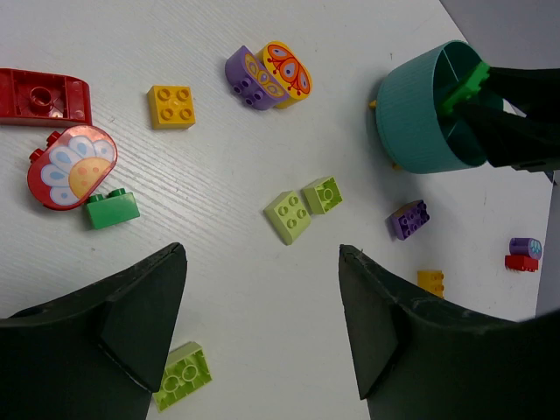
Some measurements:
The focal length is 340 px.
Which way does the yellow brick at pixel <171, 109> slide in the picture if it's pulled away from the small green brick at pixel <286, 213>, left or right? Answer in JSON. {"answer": "left"}
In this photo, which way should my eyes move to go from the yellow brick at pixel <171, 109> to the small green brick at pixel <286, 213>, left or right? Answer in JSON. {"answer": "right"}
